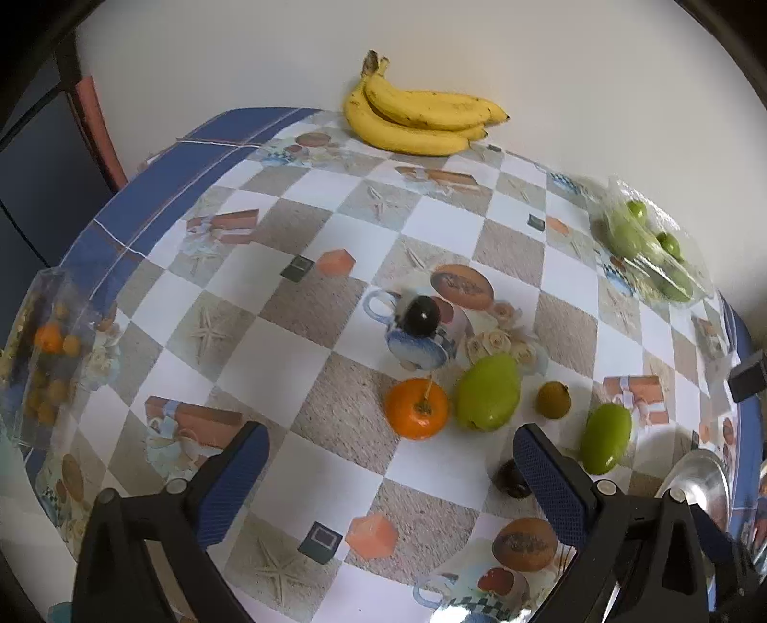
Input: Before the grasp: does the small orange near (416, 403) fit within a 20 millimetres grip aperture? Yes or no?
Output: no
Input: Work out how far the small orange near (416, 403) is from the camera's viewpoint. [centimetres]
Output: 15.4 centimetres
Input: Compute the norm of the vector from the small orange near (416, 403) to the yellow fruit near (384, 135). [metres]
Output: 0.314 metres
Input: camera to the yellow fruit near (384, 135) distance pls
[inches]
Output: 11.6 inches
